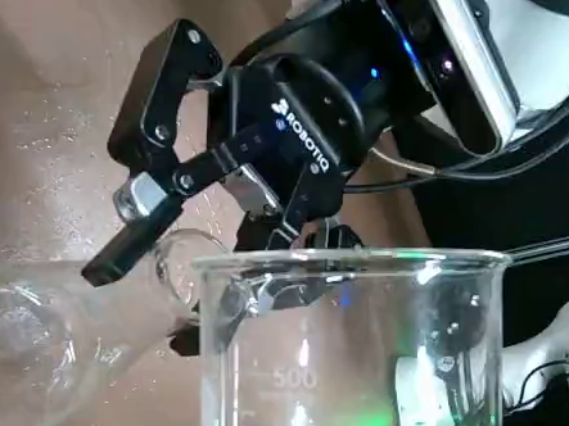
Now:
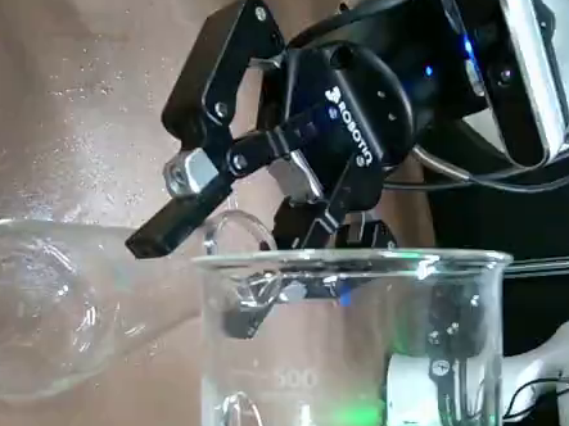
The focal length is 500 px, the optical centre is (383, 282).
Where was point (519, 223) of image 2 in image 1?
[509, 212]
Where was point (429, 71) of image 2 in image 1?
[375, 73]
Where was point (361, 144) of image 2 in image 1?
[315, 152]
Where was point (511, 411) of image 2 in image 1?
[523, 398]
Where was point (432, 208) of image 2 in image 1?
[421, 208]
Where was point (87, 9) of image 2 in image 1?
[43, 61]
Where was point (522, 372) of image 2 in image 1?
[529, 359]
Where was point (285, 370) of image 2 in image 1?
moved
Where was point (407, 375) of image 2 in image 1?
moved
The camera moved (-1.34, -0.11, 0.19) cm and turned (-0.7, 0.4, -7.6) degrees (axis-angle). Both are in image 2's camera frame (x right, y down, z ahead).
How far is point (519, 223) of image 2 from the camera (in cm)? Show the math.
Same point in image 1: (509, 212)
Lens distortion: small
Corrected for the turn = (509, 212) rotated by (0.7, -0.4, 7.6) degrees = (514, 223)
Disparity in x = 514 - 519 = -5 px, too small to triangulate
Depth by eye ≈ 143.6 cm
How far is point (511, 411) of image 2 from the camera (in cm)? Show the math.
Same point in image 1: (523, 398)
Lens distortion: small
Corrected for the turn = (523, 398) rotated by (0.7, -0.4, 7.6) degrees = (503, 409)
Disparity in x = 503 - 511 = -8 px, too small to triangulate
Depth by eye ≈ 82.8 cm
